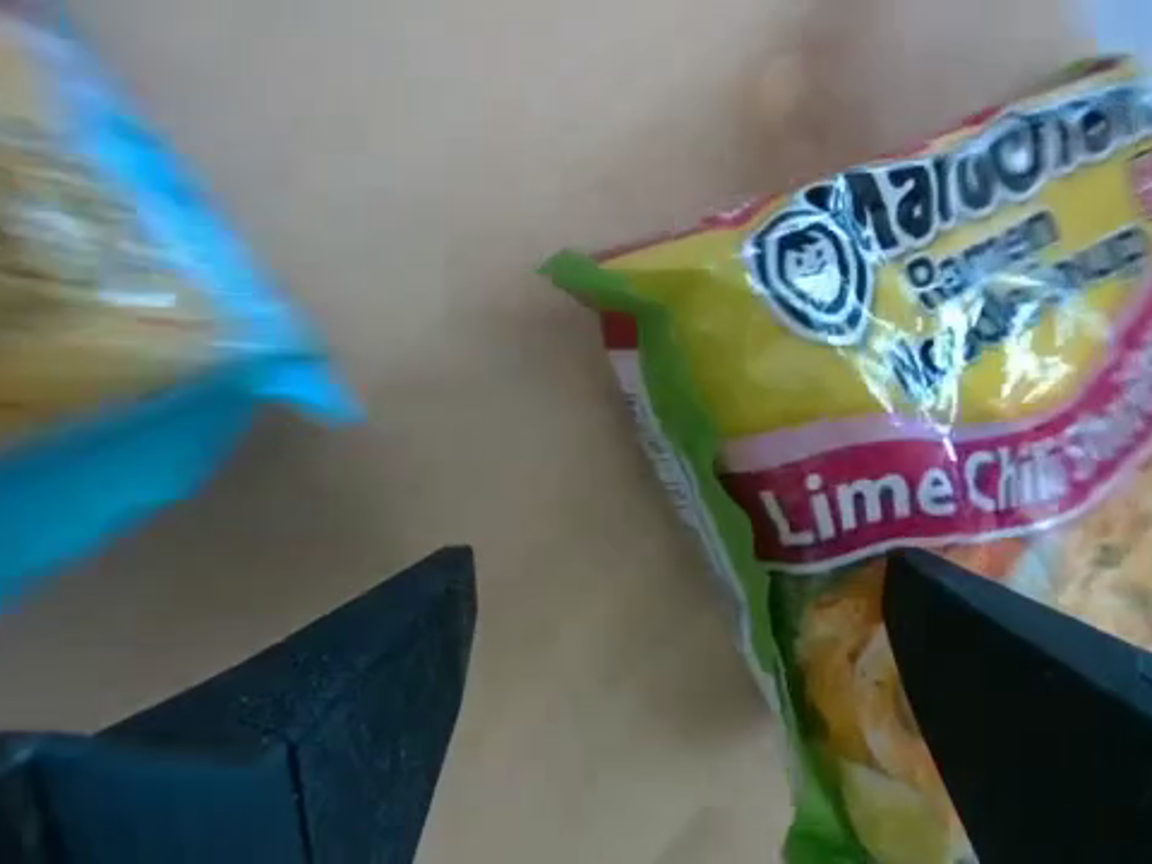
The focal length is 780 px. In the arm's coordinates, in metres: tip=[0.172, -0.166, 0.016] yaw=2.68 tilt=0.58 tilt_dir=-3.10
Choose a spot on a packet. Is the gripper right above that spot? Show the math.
Packet: at (66, 337)
Where the gripper would land: (596, 544)
Error right in the picture ≈ -0.070 m
Error up in the picture ≈ 0.031 m
Picture right, in the arm's axes = (cos(yaw), sin(yaw)) = (cos(2.68), sin(2.68)) = (-0.895, 0.445)
Picture up, in the arm's axes = (-sin(yaw), cos(yaw)) = (-0.445, -0.895)
Move = error right × picture right + error up × picture up = -0.070 × (-0.895, 0.445) + 0.031 × (-0.445, -0.895) = (0.049, -0.059) m
Target = tip + move = (0.172, -0.166) + (0.049, -0.059) = (0.221, -0.225) m
Distance to move = √(0.049² + (-0.059)²) = 0.077 m
Lined up (within 0.02 m)? 0.077 ≥ 0.02, so no
